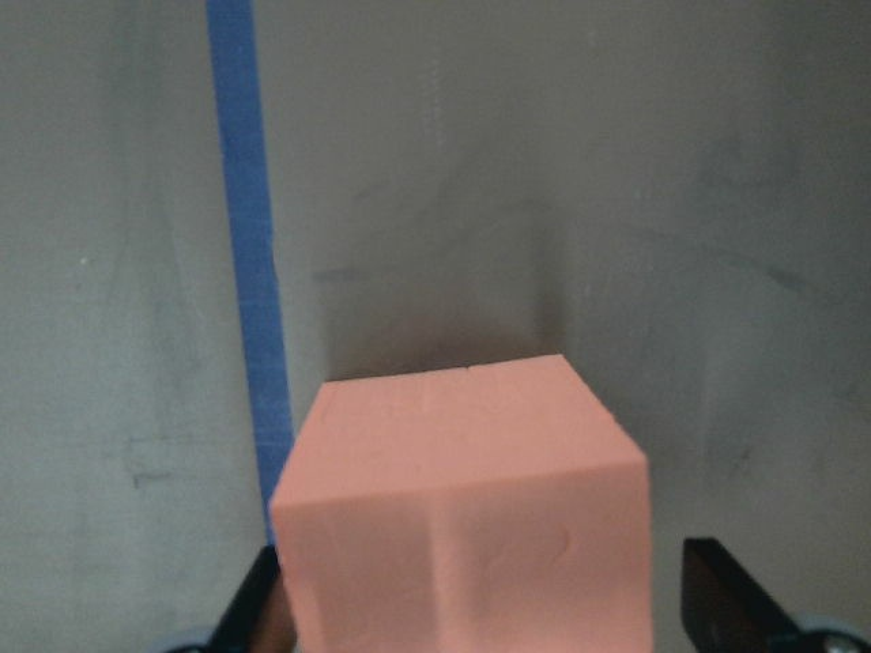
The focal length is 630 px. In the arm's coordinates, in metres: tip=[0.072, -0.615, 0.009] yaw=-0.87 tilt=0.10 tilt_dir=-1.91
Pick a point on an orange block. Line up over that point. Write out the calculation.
Orange block: pixel (460, 510)
Where the gripper would land: (481, 535)
Offset right in the picture ~ -0.010 m
Offset up in the picture ~ 0.040 m
Picture right, in the arm's axes = (cos(yaw), sin(yaw)) = (cos(-0.87), sin(-0.87)) = (0.645, -0.764)
Picture up, in the arm's axes = (-sin(yaw), cos(yaw)) = (0.764, 0.645)
Move = offset right * picture right + offset up * picture up = -0.010 * (0.645, -0.764) + 0.040 * (0.764, 0.645) = (0.024, 0.033) m
New position = tip + move = (0.072, -0.615) + (0.024, 0.033) = (0.096, -0.582) m
Length of the move = sqrt(0.024**2 + 0.033**2) = 0.041 m
Lined up to begin with (within 0.02 m)? 0.041 >= 0.02, so no
